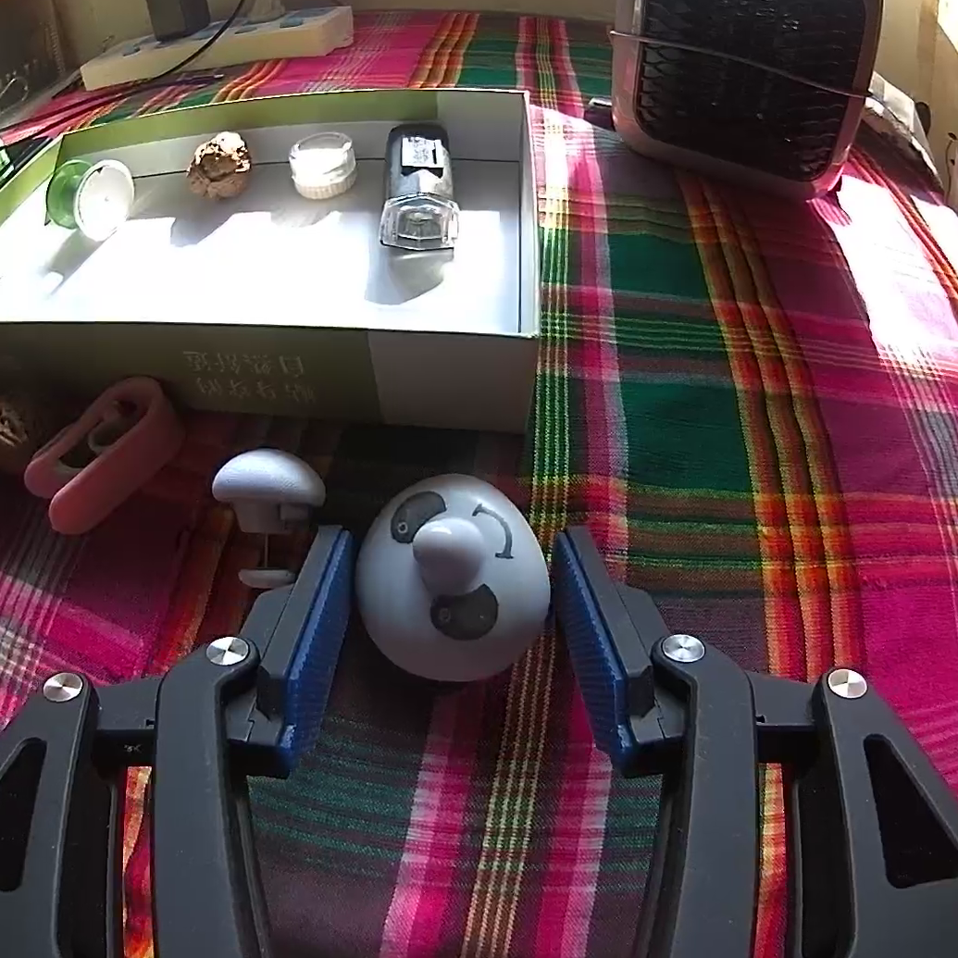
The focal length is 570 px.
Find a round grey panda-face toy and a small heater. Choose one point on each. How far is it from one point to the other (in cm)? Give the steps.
Round grey panda-face toy: pixel (449, 577), depth ≈ 10.1 cm
Small heater: pixel (747, 17), depth ≈ 16.5 cm
Gap across the image ≈ 21.9 cm
Depth gap = 16.5 - 10.1 = 6.4 cm
Total distance = √(gap across the image² + depth gap²) = √(21.9² + 6.4²) = 22.8 cm
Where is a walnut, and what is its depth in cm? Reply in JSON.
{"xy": [222, 163], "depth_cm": 20.7}
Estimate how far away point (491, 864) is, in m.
0.083
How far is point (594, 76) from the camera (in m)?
0.326
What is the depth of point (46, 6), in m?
0.393
